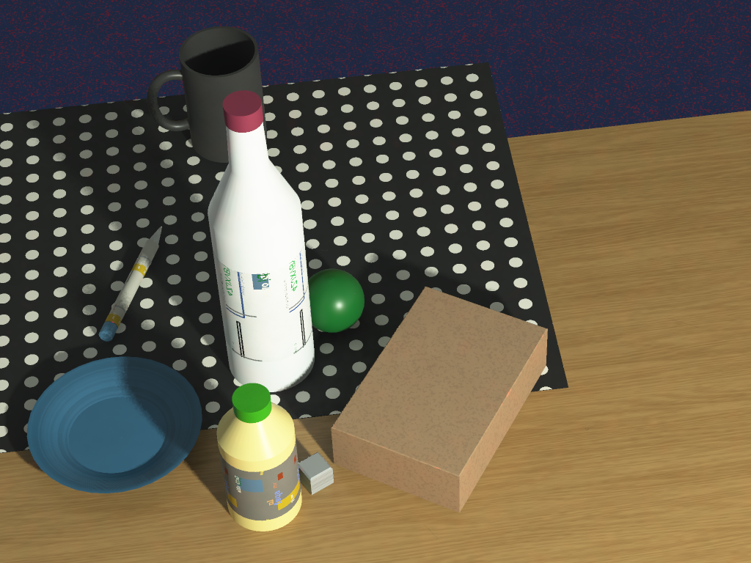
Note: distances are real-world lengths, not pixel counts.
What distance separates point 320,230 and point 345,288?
137 millimetres

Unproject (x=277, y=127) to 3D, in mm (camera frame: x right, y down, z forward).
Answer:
(-97, -153, 1892)

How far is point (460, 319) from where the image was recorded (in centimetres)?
164.1

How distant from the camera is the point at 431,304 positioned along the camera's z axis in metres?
1.65

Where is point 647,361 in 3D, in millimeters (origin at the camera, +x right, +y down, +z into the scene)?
(238, 70, 1667)

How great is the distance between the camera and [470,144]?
1.86 metres

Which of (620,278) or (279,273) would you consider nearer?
(279,273)

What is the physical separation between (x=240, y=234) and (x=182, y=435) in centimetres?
19.9

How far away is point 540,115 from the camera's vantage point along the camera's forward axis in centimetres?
283.8

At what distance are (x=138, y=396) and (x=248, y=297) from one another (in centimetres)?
15.7

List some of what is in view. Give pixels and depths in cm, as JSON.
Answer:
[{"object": "block", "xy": [315, 473], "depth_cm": 157.0}, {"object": "mug", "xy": [208, 88], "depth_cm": 179.0}]

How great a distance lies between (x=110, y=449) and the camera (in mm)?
1616

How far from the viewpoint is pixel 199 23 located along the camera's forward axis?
3014 millimetres

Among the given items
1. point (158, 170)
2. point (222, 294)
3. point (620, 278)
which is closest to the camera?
point (222, 294)

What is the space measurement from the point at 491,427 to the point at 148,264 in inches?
15.11

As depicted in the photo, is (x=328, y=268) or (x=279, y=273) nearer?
(x=279, y=273)

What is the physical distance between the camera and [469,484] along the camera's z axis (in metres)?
1.56

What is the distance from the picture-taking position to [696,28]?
296.1cm
